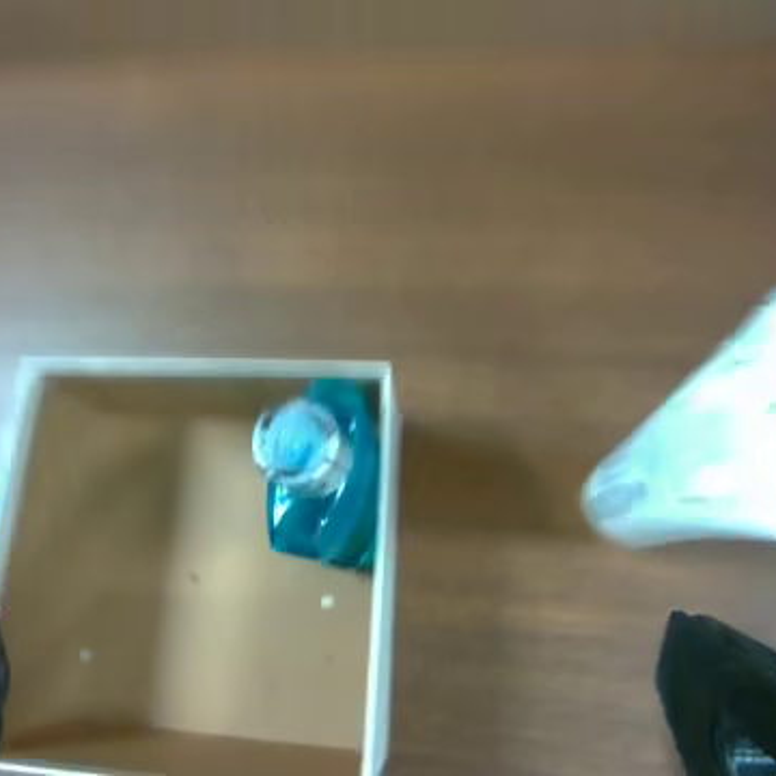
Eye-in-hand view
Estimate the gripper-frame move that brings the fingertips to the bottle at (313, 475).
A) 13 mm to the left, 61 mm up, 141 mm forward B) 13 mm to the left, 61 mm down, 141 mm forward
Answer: B
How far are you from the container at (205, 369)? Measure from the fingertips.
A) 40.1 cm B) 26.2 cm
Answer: B
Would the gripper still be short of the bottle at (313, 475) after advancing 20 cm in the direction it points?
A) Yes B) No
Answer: B
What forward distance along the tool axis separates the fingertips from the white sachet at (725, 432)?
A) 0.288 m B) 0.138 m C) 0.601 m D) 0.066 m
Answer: B
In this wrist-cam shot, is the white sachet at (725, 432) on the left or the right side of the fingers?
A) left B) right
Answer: B
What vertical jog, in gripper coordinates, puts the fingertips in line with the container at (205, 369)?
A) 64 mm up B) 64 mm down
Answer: B
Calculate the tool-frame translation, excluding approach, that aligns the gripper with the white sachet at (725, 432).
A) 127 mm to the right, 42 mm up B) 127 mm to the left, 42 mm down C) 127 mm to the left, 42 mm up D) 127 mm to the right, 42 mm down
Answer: D
